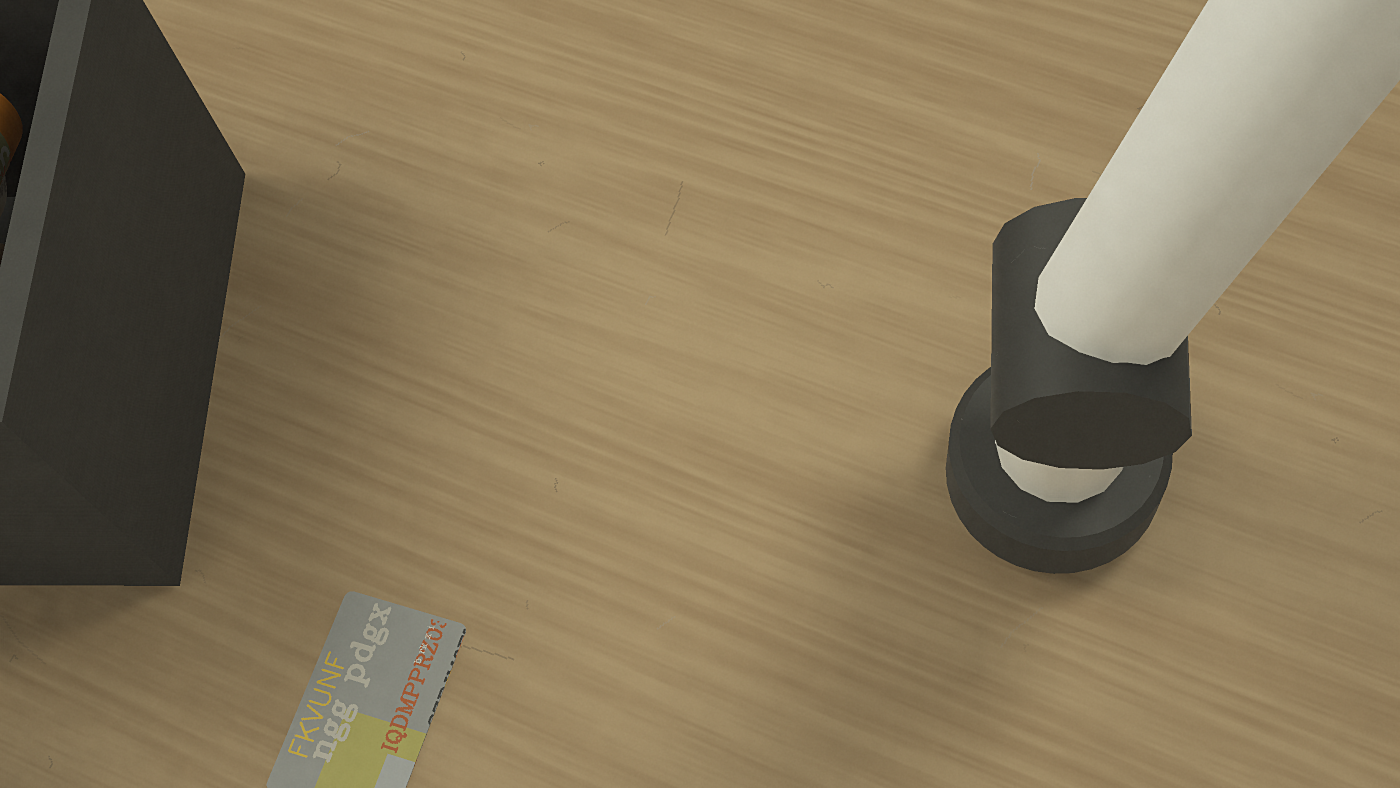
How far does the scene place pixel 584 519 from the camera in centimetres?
73.8

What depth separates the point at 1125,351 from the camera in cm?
56.5

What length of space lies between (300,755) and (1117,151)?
0.399m

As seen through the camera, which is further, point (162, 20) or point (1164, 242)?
point (162, 20)

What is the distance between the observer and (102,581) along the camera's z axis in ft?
2.420

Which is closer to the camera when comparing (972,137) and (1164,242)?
(1164,242)

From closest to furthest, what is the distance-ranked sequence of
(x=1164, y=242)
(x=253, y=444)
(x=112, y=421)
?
(x=1164, y=242), (x=112, y=421), (x=253, y=444)

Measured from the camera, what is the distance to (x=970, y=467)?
0.696 metres

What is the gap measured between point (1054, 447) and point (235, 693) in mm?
343

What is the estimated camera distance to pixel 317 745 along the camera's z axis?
0.706 m

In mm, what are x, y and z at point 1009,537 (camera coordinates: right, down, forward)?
(120, 56, 688)

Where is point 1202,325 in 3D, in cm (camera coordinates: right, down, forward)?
(21.3, -2.9, 75.2)

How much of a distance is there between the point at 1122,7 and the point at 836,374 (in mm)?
229

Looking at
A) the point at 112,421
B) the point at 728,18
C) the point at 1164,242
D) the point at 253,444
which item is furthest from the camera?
the point at 728,18

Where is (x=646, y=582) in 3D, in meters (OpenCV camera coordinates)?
(-0.022, 0.077, 0.724)

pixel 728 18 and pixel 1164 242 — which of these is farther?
pixel 728 18

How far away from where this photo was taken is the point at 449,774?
2.289ft

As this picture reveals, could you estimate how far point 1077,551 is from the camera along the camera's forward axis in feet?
2.244

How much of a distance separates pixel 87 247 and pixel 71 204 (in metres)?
0.020

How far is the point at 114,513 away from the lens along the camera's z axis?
2.214 ft

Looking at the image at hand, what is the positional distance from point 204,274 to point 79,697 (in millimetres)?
185

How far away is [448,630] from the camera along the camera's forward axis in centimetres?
72.2

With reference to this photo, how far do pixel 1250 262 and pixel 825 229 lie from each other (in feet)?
0.600
